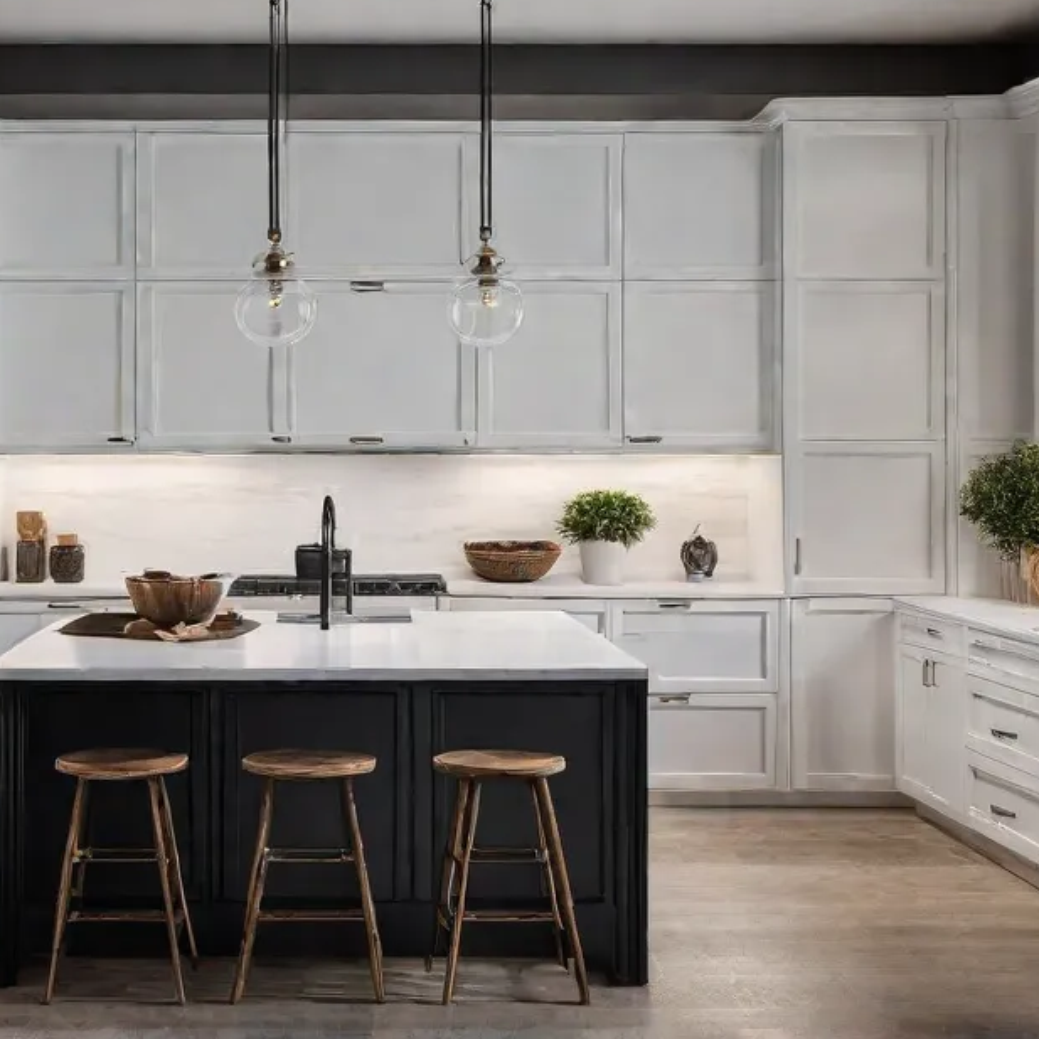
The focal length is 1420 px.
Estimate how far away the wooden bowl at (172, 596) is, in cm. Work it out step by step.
Opposite edges: (124, 581), (230, 584)
Actual span ≈ 30.5 cm
Span in pixels = √((230 − 124)² + (584 − 581)²) = 106 px
Depth = focal length × actual span / span in pixels = 1420 × 30.5 / 106 = 408.6 cm
